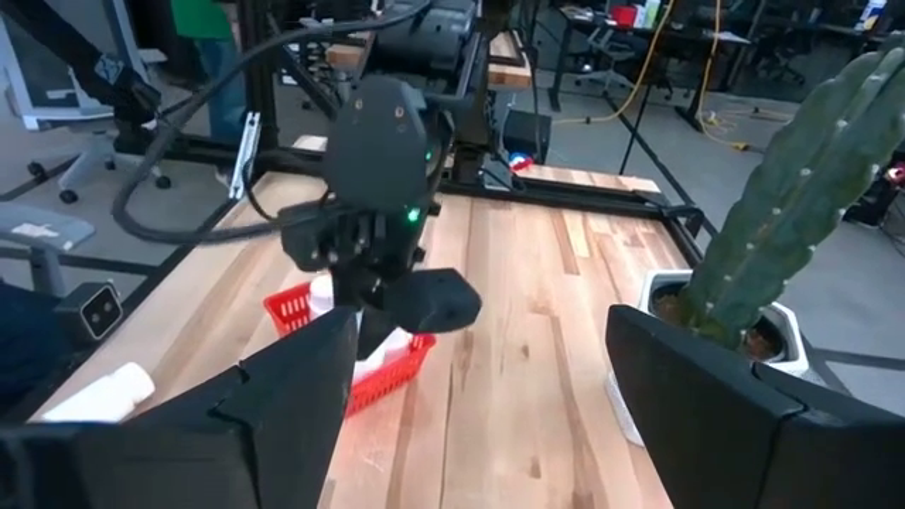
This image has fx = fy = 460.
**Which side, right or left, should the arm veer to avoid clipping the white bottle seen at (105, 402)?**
right

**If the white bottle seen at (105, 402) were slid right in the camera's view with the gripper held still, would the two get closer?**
yes

